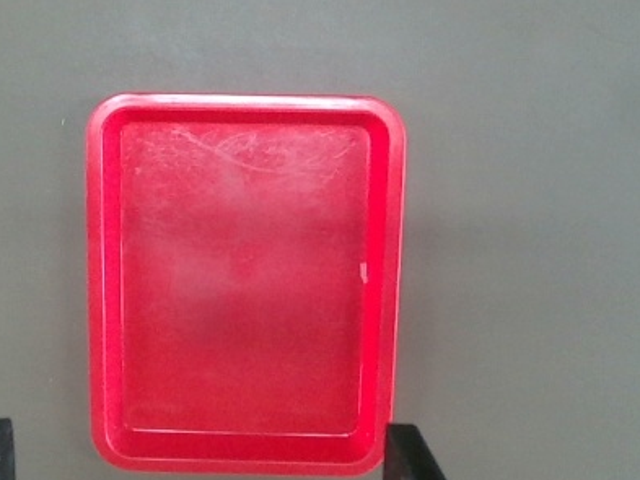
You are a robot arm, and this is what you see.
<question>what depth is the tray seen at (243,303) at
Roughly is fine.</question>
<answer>Its depth is about 57cm.</answer>
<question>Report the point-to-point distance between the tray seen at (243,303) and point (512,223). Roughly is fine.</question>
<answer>About 25cm apart.</answer>
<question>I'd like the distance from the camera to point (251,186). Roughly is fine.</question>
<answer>Somewhere near 55cm.</answer>
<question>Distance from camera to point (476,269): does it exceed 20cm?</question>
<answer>Yes.</answer>
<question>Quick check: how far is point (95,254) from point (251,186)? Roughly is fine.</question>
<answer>Looks like 15cm.</answer>
